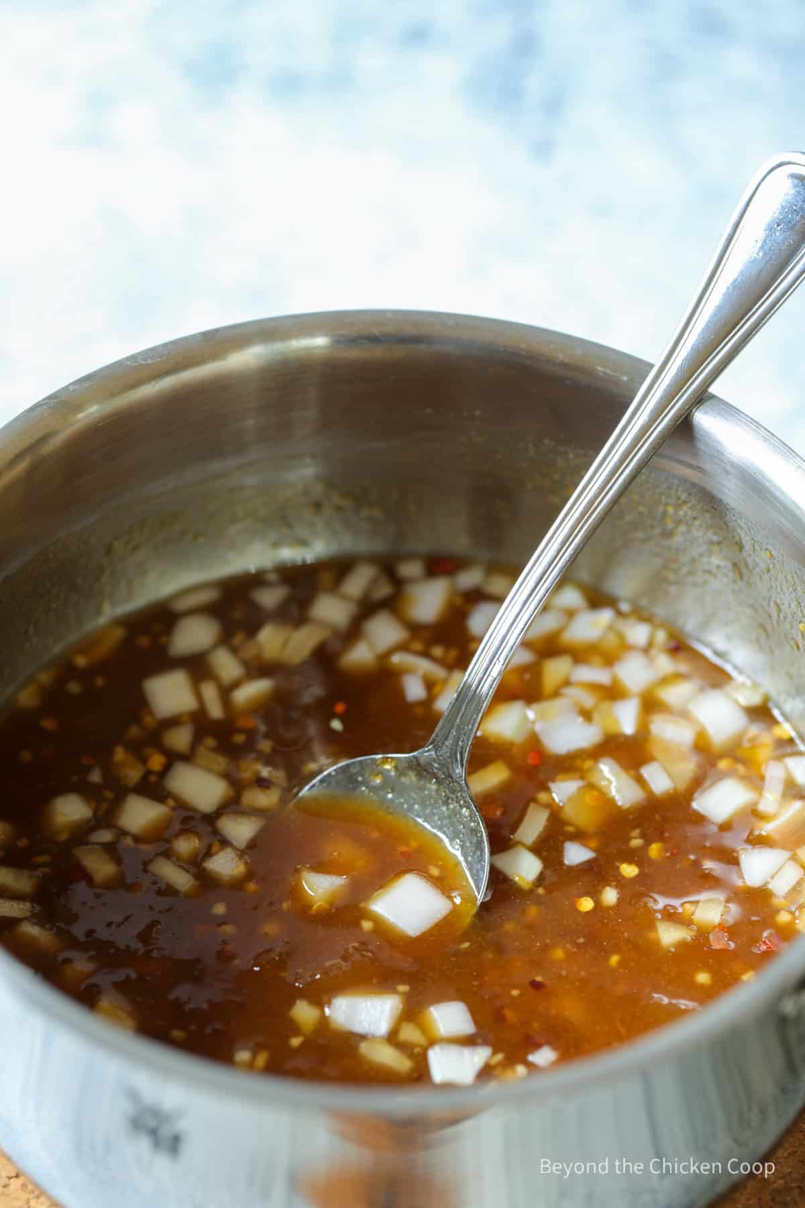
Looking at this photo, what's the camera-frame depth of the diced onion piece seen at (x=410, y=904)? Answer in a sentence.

From the viewpoint of this photo, the diced onion piece seen at (x=410, y=904) is 42.0 cm away.

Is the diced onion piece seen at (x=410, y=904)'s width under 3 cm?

yes

